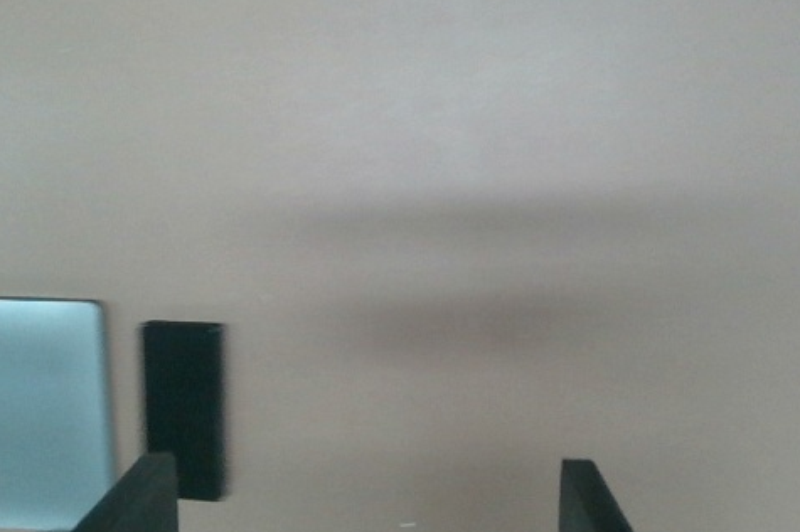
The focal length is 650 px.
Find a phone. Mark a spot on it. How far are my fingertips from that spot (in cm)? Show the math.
Where the fingertips would meet: pixel (375, 473), depth ≈ 16.4 cm
Phone: pixel (181, 351), depth ≈ 55.1 cm
Ahead = object depth − fingertip depth = 55.1 − 16.4 = 38.7 cm
Right of the fingertips ≈ -19.0 cm
Down from the fingertips ≈ 3.7 cm
Total distance = √(ahead² + right² + down²) = √(38.7² + (-19.0)² + 3.7²) = 43.3 cm
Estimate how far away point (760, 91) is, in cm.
49.7
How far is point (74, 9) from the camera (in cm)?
52.1
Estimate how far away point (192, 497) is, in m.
0.571
